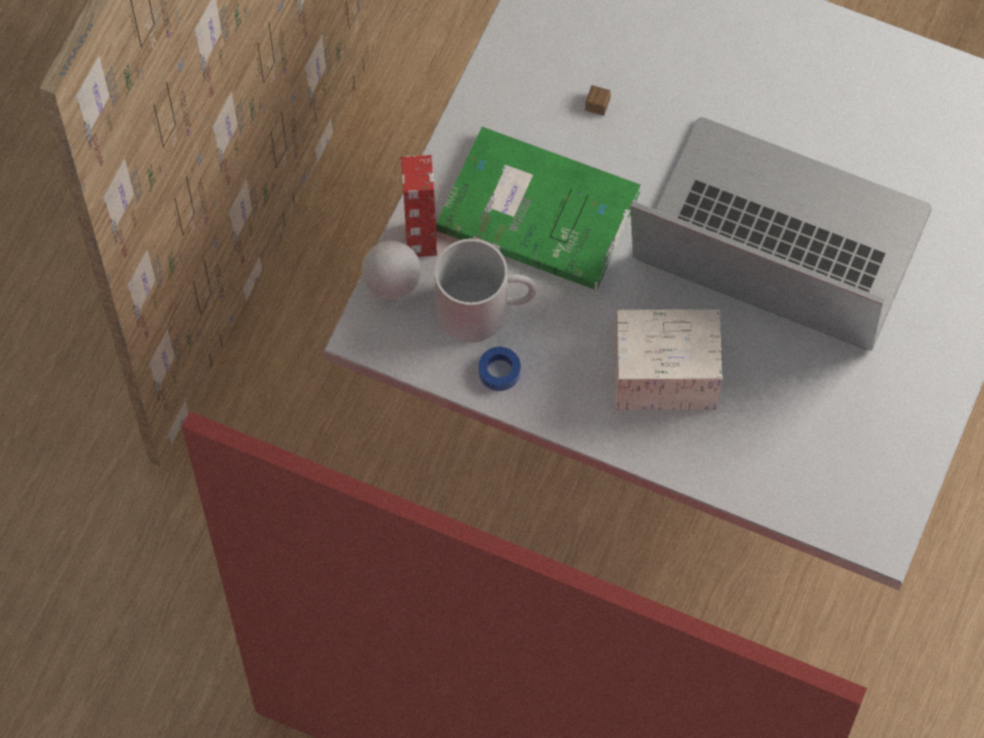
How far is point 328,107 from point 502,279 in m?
0.917

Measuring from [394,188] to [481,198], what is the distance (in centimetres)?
80.8

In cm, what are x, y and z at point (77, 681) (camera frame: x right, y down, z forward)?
(-60.0, 45.3, 427.6)

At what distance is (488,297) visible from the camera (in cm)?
376.3

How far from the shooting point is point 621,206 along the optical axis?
3795 mm

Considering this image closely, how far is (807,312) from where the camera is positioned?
12.111 ft

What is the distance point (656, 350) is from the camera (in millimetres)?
3630

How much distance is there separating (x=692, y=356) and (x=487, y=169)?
397 millimetres

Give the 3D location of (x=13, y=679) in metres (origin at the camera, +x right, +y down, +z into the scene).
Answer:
(-0.692, 0.450, 4.278)

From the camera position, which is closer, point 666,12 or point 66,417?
point 666,12

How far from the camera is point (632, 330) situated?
143.36 inches

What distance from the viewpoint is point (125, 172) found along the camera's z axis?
370.9 cm

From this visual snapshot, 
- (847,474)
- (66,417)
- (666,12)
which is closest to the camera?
(847,474)

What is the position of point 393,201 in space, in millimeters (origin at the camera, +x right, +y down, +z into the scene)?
(-153, -260, 4585)

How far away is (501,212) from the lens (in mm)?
3791

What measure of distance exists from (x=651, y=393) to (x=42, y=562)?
1133 mm

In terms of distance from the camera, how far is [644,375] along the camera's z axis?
3617 mm

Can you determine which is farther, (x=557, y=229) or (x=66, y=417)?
(x=66, y=417)

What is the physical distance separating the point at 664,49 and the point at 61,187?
3.734 ft

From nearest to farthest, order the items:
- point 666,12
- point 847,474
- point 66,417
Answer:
point 847,474, point 666,12, point 66,417

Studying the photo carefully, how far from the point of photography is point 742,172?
382.5 centimetres

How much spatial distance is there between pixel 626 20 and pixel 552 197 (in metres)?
0.293
